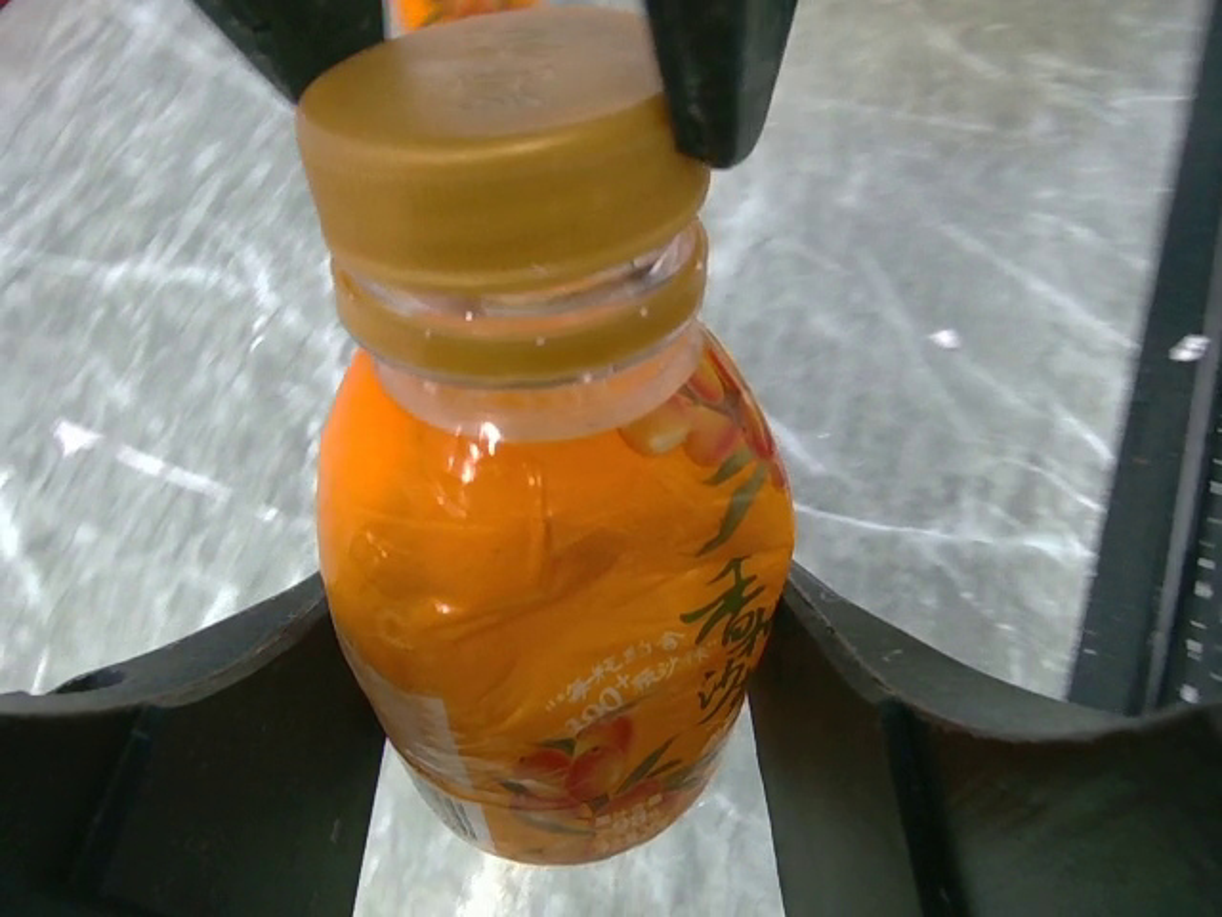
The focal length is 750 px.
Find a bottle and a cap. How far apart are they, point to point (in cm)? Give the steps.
Bottle: pixel (558, 507), depth ≈ 7.9 cm
Cap: pixel (489, 153), depth ≈ 5.7 cm
Difference in the image plane ≈ 2.9 cm
Depth difference = 7.9 − 5.7 = 2.2 cm
Total distance = √(difference in the image plane² + depth difference²) = √(2.9² + 2.2²) = 3.6 cm
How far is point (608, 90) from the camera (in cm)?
6.4
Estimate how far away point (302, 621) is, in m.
0.097
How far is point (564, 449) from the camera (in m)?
0.077
